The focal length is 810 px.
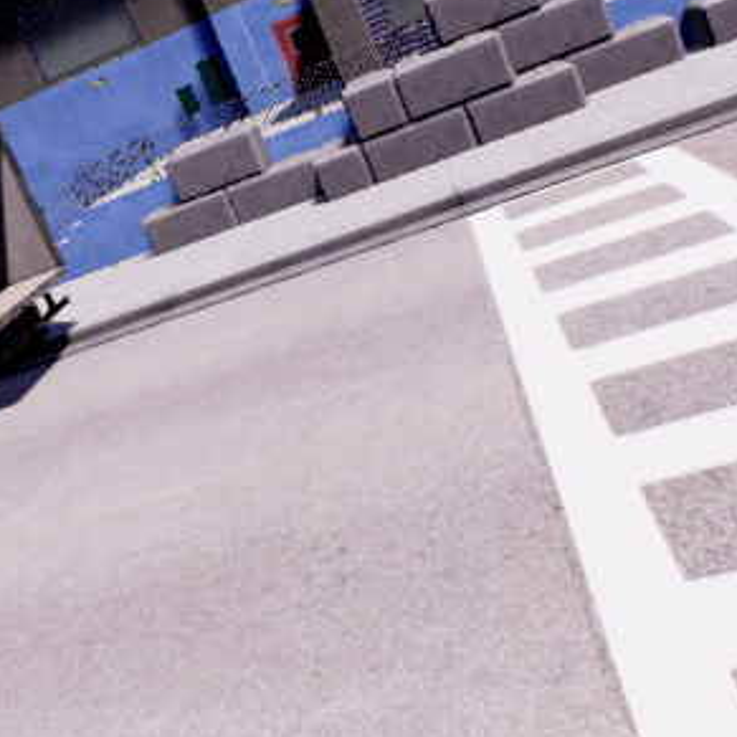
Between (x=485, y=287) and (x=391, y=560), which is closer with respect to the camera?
(x=391, y=560)

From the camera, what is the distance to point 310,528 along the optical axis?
20.5 feet

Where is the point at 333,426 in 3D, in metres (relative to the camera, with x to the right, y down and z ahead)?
(-0.35, 0.46, 7.54)

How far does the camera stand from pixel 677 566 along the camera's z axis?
15.7 ft

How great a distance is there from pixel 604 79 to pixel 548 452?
11.2m

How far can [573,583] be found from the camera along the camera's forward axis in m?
4.91

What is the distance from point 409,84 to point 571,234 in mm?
5910

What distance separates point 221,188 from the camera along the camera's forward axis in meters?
16.1

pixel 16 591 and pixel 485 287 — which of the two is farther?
pixel 485 287

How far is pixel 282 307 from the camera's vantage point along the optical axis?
1124 centimetres

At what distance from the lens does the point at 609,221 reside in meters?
9.61

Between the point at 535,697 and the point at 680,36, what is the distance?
1468cm

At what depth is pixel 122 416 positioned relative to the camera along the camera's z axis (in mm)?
9699

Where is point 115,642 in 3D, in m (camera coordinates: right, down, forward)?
(-1.77, 1.81, 5.86)

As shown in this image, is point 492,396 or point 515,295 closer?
point 492,396

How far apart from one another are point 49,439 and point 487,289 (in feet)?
18.2

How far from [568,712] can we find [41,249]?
11545 millimetres

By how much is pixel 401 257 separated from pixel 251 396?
353cm

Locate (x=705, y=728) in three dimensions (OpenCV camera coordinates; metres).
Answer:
(1.35, 1.42, 3.96)

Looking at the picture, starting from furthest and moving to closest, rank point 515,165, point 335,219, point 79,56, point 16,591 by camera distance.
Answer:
point 79,56 > point 335,219 > point 515,165 > point 16,591

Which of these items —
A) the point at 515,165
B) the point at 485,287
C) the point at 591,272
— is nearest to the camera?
the point at 591,272

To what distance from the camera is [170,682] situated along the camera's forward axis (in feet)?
17.4

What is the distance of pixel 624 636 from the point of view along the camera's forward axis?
14.7 ft
